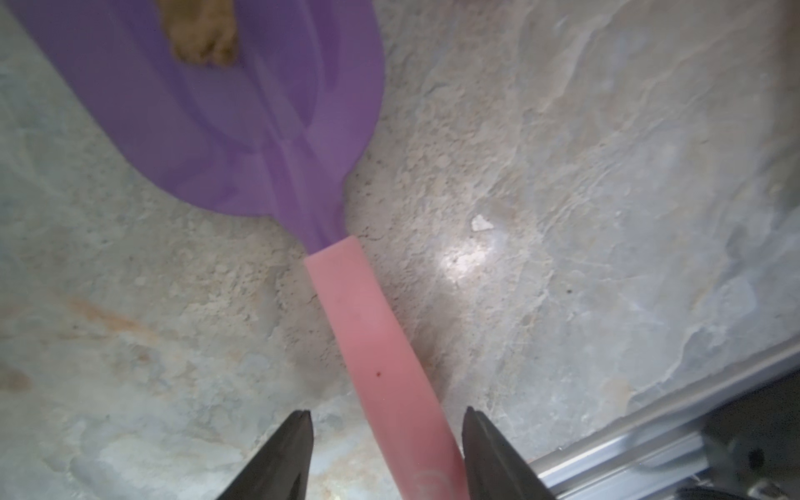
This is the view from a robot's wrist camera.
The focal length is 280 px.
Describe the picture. A purple scoop-like utensil with a pink handle lies over a mottled stone-like surface, with a brown lump on its head and dark gripper fingers at the bottom edge.
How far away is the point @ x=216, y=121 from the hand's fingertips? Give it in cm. Around 10.2 cm
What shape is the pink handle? Long, straight and narrow.
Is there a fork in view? No, there is no fork in view.
